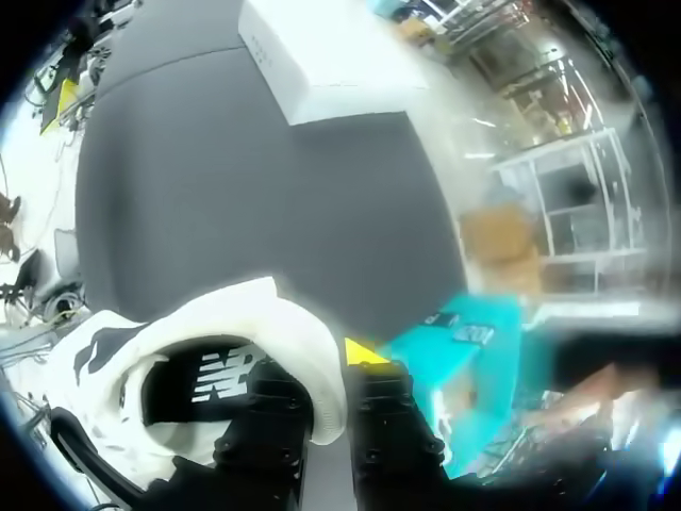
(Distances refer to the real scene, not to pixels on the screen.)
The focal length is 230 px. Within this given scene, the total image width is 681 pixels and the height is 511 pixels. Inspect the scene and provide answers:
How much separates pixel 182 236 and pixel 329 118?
314 millimetres

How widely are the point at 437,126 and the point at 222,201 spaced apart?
2.142 meters

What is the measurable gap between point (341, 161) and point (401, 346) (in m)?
0.329

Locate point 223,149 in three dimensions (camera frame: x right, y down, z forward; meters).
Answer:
(-0.165, -0.161, 0.282)

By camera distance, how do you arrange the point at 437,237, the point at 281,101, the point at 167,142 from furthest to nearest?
the point at 437,237 → the point at 281,101 → the point at 167,142

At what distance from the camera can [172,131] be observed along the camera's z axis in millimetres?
248

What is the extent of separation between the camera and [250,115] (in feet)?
0.982

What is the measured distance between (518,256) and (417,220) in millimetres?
1665

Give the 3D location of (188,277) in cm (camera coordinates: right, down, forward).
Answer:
(-19.4, 2.8, 25.6)

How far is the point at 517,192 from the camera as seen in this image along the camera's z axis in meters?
1.673

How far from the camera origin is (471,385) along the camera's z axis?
467 mm

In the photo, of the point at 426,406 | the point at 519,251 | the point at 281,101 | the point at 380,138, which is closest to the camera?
the point at 426,406

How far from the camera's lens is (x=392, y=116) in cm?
41.4

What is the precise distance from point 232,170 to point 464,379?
67.9 cm

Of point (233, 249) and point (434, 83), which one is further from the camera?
point (434, 83)

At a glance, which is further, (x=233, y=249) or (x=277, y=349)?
(x=233, y=249)

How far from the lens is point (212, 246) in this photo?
10.72 inches

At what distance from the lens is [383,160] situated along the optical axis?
0.392 m

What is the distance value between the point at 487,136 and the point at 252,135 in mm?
3175

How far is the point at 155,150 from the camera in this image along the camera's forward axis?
0.778 ft

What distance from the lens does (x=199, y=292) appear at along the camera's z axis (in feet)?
0.857

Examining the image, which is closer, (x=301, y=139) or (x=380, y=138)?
(x=301, y=139)

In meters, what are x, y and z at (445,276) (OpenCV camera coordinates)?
(0.240, 0.042, 0.439)
